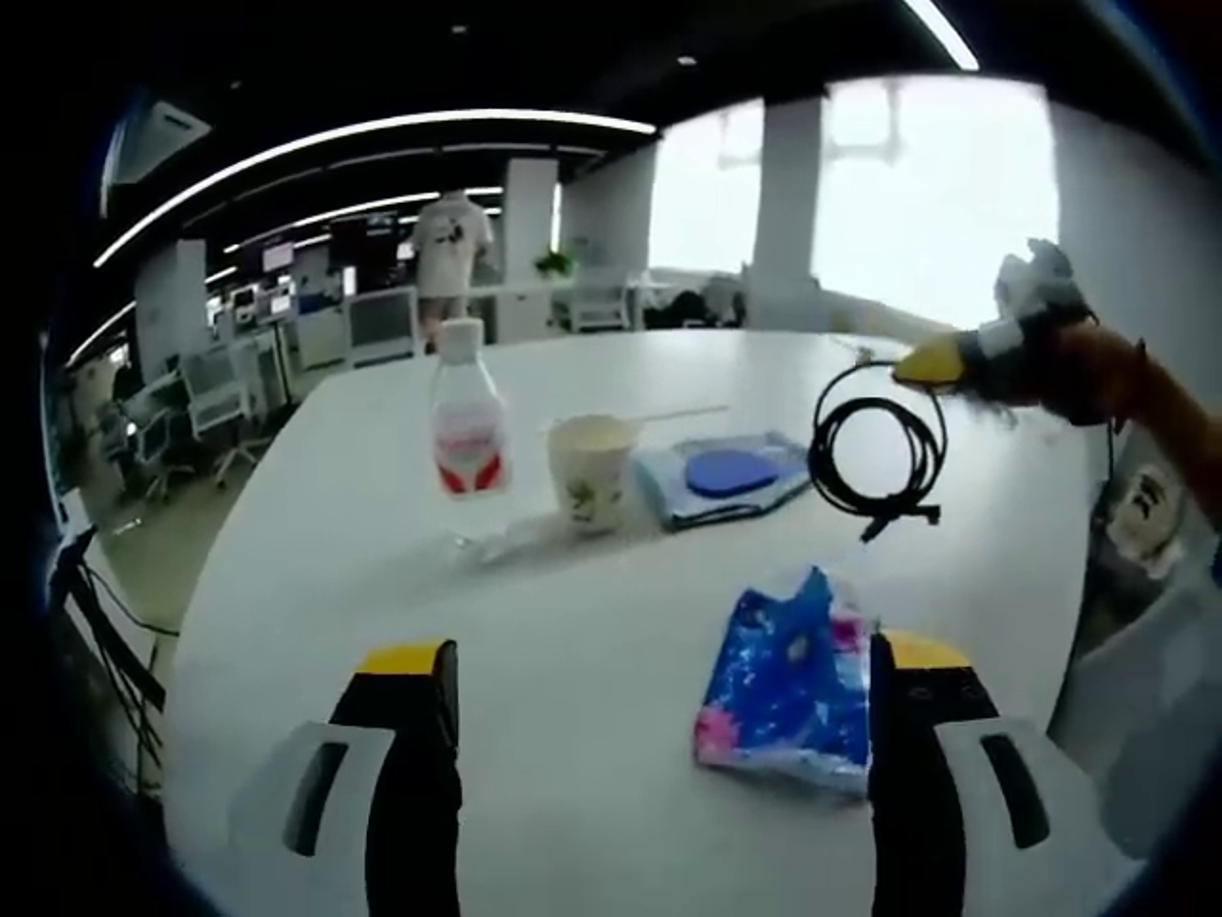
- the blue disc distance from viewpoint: 16.4 inches
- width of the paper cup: 2.5 inches
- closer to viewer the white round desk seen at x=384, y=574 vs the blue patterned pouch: the blue patterned pouch
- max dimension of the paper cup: 3.9 inches
